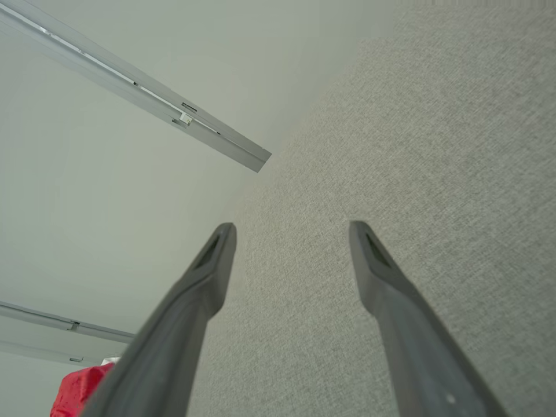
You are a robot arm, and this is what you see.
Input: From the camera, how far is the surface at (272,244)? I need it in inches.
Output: Around 11.5 inches
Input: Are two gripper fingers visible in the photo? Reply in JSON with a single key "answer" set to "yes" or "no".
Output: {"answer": "yes"}
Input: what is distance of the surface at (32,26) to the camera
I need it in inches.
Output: Around 20.9 inches
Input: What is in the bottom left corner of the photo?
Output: It is a bright red object, only partly in view, that looks like fabric or plastic.
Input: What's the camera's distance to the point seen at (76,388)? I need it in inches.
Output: Around 16.9 inches
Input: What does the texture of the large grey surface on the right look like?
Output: It has a fine, speckled texture in shades of grey.
